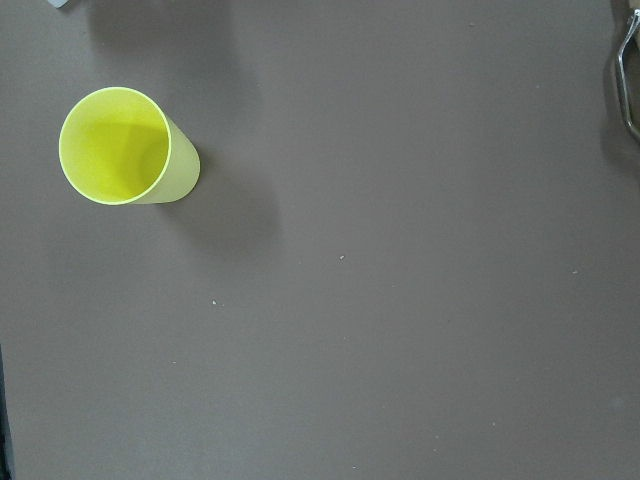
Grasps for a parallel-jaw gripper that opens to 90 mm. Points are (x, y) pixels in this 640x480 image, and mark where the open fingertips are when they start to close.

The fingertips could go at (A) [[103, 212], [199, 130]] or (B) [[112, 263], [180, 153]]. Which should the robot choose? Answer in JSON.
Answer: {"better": "A", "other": "finger_hits_object"}

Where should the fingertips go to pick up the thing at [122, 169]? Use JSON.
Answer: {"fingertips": [[110, 215], [161, 94]]}

